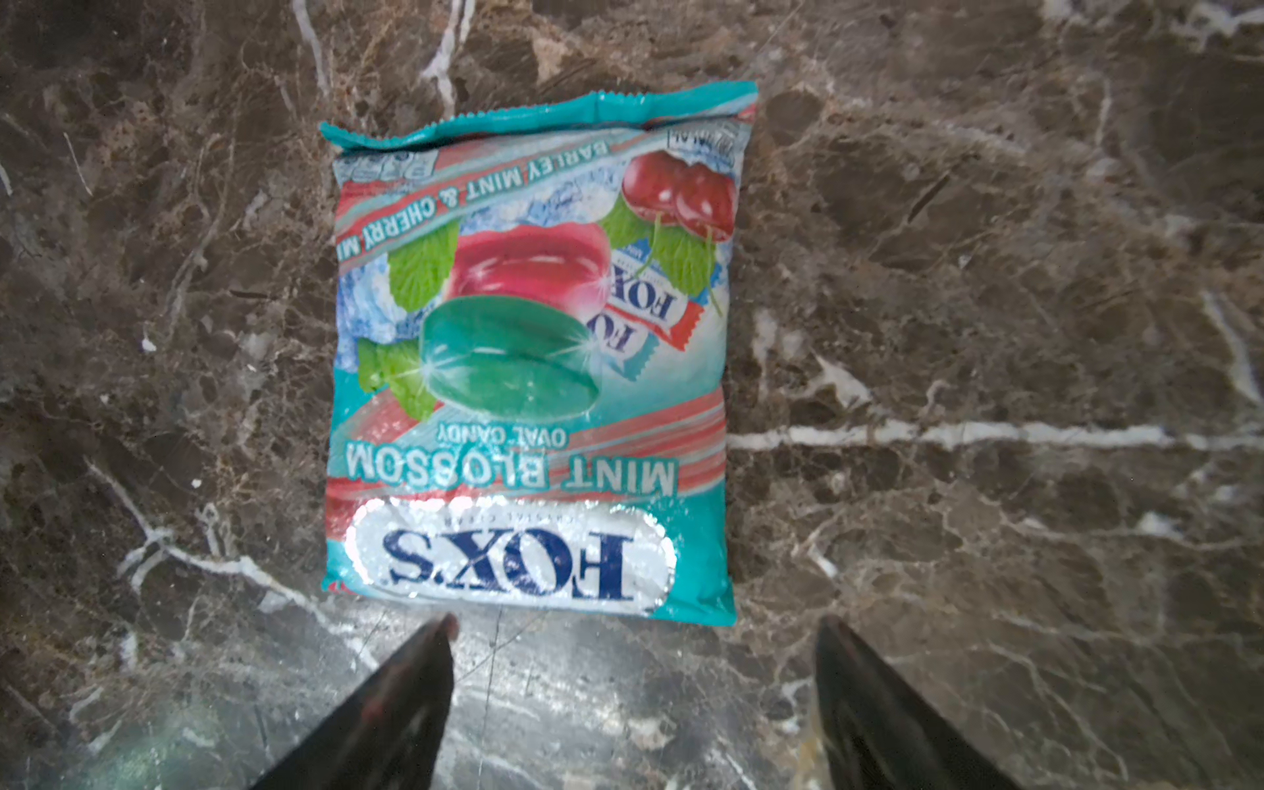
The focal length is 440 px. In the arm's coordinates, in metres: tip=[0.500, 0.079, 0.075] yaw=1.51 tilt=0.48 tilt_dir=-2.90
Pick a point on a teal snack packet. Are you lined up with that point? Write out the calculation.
Teal snack packet: pixel (533, 232)
Where the gripper would land: (646, 572)
Offset right in the picture ≈ -0.028 m
Offset up in the picture ≈ 0.090 m
Picture right, in the arm's axes = (cos(yaw), sin(yaw)) = (cos(1.51), sin(1.51)) = (0.061, 0.998)
Picture up, in the arm's axes = (-sin(yaw), cos(yaw)) = (-0.998, 0.061)
Move = offset right × picture right + offset up × picture up = -0.028 × (0.061, 0.998) + 0.090 × (-0.998, 0.061) = (-0.092, -0.022) m
Target = tip + move = (0.500, 0.079) + (-0.092, -0.022) = (0.408, 0.057) m
Length of the move = √((-0.092)² + (-0.022)²) = 0.095 m
Lined up (within 0.02 m)? 0.095 ≥ 0.02, so no
